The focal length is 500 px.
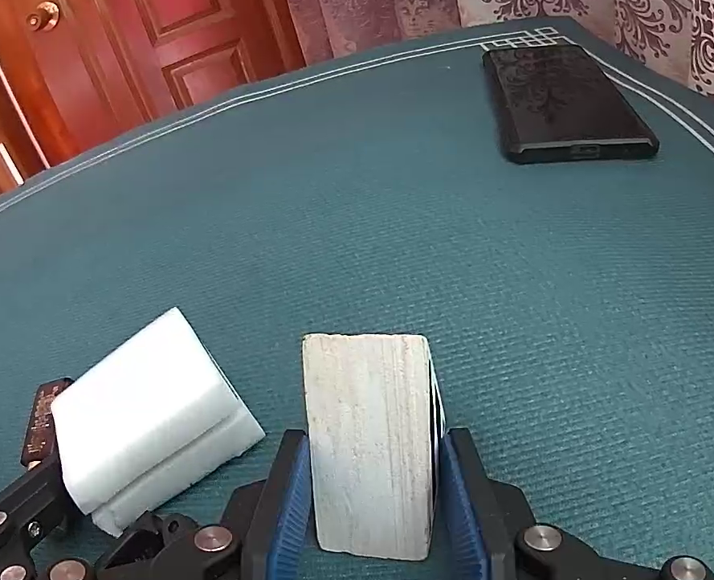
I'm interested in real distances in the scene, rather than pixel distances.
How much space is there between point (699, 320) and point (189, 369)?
0.529 ft

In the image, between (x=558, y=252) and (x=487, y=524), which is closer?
(x=487, y=524)

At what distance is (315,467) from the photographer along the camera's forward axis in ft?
0.368

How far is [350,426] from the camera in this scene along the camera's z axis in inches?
4.35

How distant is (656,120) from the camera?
223mm

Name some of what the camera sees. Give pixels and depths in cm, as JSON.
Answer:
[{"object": "black phone", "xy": [569, 116], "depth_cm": 22.7}]

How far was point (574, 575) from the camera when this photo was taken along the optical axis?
2.47 inches

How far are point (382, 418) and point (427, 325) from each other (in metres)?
0.059

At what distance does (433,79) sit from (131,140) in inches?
10.81

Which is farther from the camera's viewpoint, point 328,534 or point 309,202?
point 309,202

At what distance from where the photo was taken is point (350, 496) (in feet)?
0.363

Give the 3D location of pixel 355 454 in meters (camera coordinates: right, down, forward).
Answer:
(-0.001, 0.038, 0.110)

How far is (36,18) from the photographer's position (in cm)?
81.6

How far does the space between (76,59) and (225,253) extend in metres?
1.046

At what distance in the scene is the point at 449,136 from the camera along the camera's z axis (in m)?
0.253

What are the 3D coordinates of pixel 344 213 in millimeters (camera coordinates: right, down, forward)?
(-6, -35, 223)

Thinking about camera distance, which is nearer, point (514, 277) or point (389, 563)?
point (389, 563)

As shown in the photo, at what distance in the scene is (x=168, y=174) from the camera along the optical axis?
0.315 m
